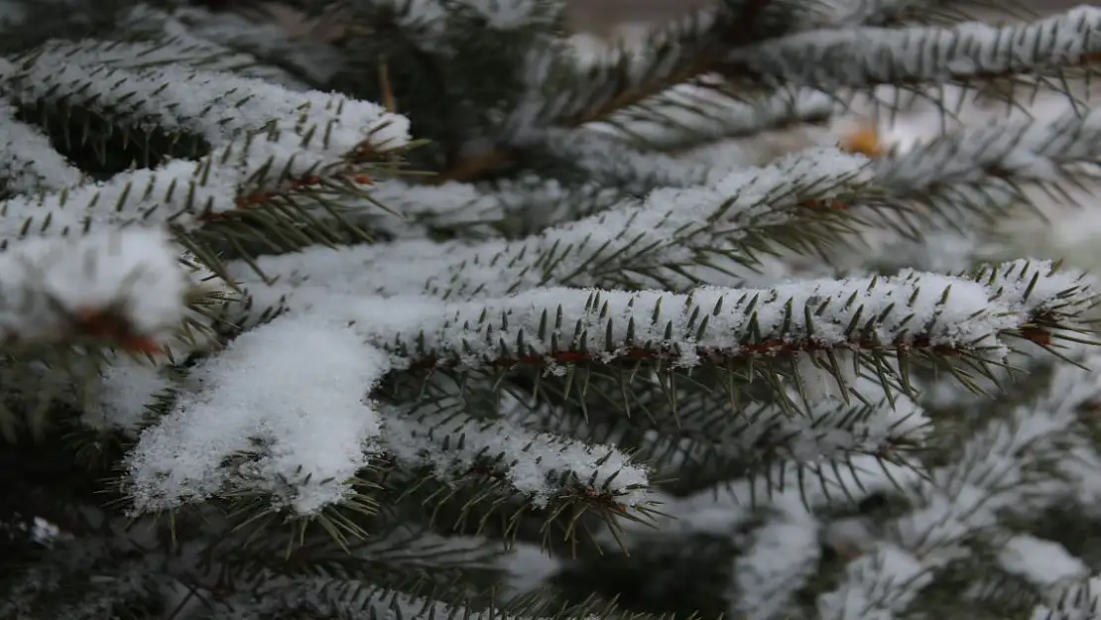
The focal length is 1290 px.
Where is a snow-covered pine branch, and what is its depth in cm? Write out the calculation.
Pixel: (710, 319)
Edge pixels: (261, 307), (1087, 307)
Size in pixels = 1087 - 261 = 826 px
Actual size ~ 18.0 cm
Depth = focal length * actual size / size in pixels = 1290 * 18.0 / 826 = 28.1 cm
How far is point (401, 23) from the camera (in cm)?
38.4
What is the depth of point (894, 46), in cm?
39.8
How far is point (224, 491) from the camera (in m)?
0.263
